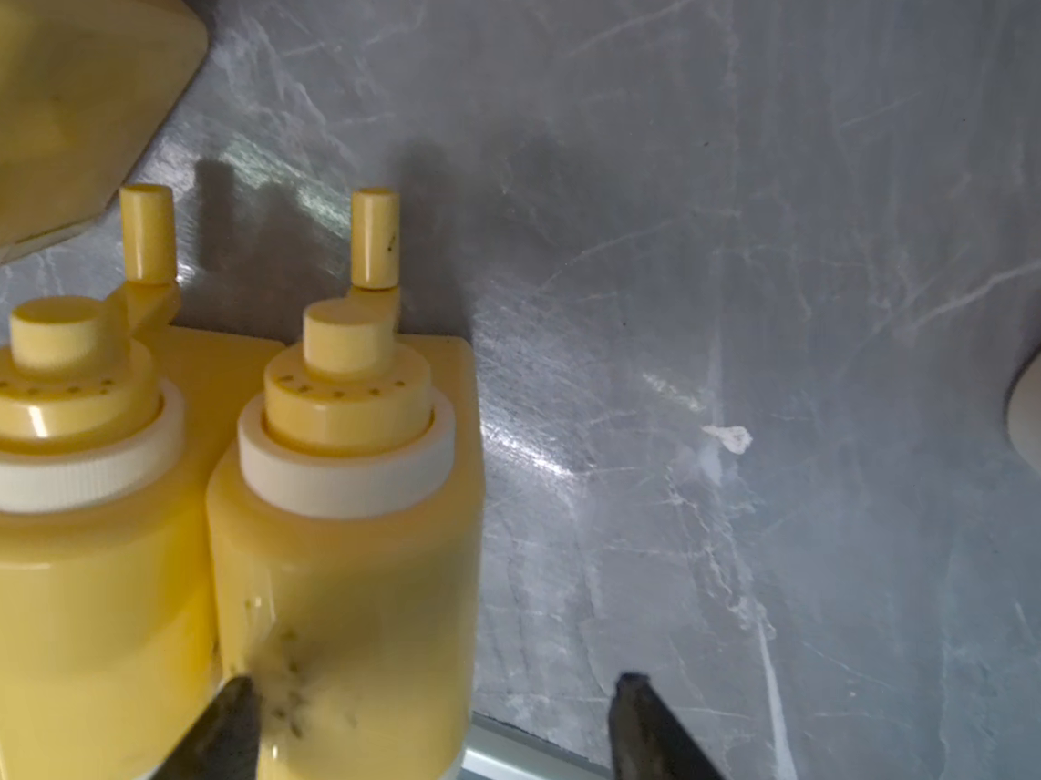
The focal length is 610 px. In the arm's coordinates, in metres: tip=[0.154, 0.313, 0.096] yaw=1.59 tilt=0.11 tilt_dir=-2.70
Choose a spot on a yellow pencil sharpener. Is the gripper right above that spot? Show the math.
Yellow pencil sharpener: pixel (349, 565)
Where the gripper would land: (442, 693)
Gap right in the image: about -0.012 m
Gap up in the image: about 0.026 m
Image right, in the arm's axes = (cos(yaw), sin(yaw)) = (cos(1.59), sin(1.59)) = (-0.019, 1.000)
Image up, in the arm's axes = (-sin(yaw), cos(yaw)) = (-1.000, -0.019)
Move = gap right * image right + gap up * image up = -0.012 * (-0.019, 1.000) + 0.026 * (-1.000, -0.019) = (-0.026, -0.012) m
Goal = tip + move = (0.154, 0.313) + (-0.026, -0.012) = (0.128, 0.301) m
Distance to move = sqrt((-0.026)^2 + (-0.012)^2) = 0.029 m
Lined up (within 0.02 m)? 0.029 >= 0.02, so no
